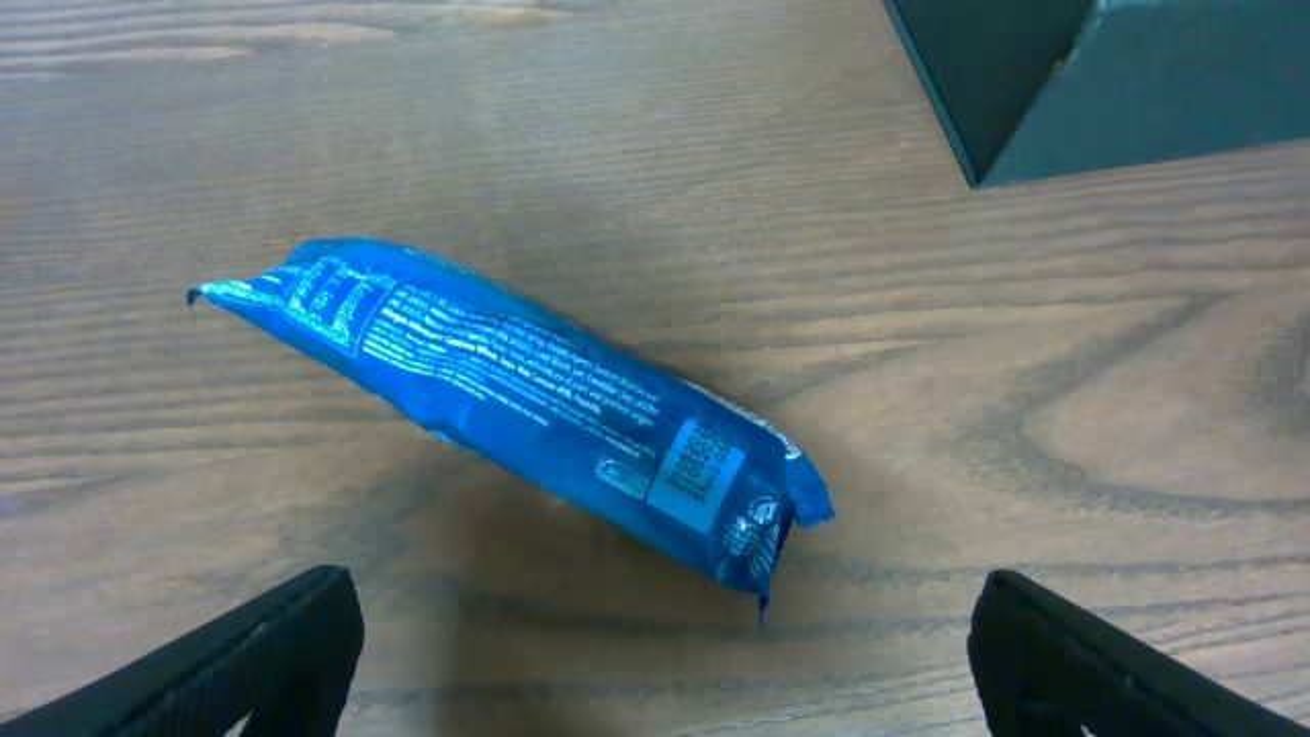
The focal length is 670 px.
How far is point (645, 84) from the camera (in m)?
0.269
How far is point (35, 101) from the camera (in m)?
0.263
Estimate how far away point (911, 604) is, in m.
0.188
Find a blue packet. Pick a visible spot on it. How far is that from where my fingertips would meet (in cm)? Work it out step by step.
Where the fingertips would meet: at (653, 606), depth ~ 9.5 cm
Blue packet: at (512, 400), depth ~ 17.5 cm
Ahead = object depth - fingertip depth = 17.5 - 9.5 = 8.0 cm
Right of the fingertips ~ -3.8 cm
Down from the fingertips ~ -2.6 cm
Total distance = sqrt(ahead**2 + right**2 + down**2) = sqrt(8.0**2 + (-3.8)**2 + (-2.6)**2) = 9.2 cm
